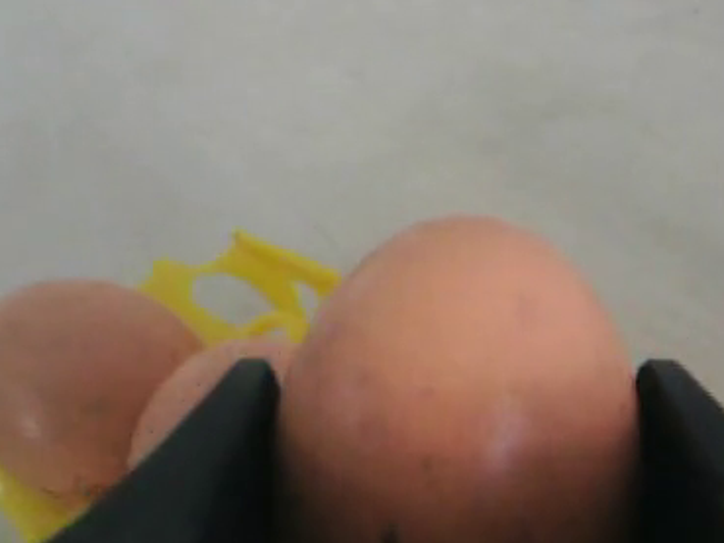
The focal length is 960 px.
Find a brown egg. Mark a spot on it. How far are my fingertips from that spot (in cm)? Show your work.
Where the fingertips would meet: at (459, 430), depth ≈ 12.0 cm
Brown egg: at (456, 440), depth ≈ 8.9 cm
Forward = object depth - fingertip depth = 8.9 - 12.0 = -3.1 cm
Right of the fingertips ≈ 0.0 cm
Down from the fingertips ≈ -0.7 cm
Straight-line distance = sqrt(forward^2 + right^2 + down^2) = sqrt((-3.1)^2 + 0.0^2 + (-0.7)^2) = 3.2 cm
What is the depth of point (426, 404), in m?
0.090
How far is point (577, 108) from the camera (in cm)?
29.6
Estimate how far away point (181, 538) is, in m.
0.080
